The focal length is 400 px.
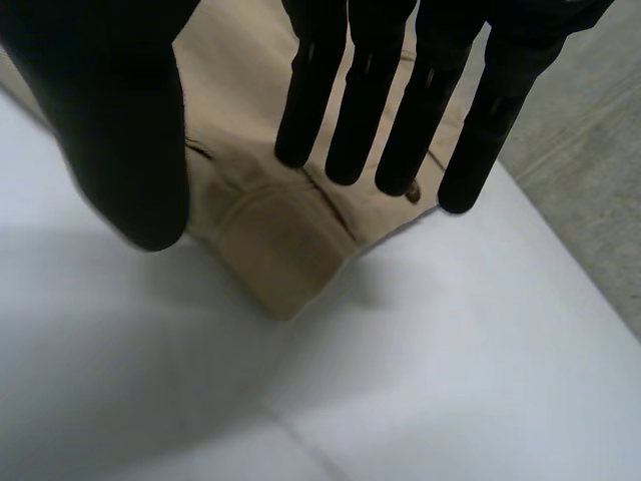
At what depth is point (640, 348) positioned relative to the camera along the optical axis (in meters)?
0.428

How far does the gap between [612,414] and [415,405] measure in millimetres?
205

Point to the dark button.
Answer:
[412,188]

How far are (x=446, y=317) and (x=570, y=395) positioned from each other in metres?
0.114

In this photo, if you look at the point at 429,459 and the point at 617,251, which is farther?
the point at 617,251

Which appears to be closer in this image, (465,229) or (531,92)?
(465,229)

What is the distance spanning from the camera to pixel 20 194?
0.133 m

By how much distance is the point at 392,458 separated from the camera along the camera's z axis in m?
0.149

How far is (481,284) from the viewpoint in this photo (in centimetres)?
27.1

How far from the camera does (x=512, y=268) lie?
33.5 centimetres

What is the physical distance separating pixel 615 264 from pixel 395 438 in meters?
0.469

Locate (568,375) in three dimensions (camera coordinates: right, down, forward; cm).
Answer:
(17.4, 9.6, 27.1)

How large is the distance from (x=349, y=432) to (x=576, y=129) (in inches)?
21.47

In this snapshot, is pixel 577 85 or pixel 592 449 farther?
pixel 577 85

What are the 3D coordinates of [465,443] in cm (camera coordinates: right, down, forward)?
(6.6, 9.2, 17.4)

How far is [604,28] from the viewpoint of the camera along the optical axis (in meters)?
0.504

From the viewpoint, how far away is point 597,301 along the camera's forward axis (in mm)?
440

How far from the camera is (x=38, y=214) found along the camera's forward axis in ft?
0.431
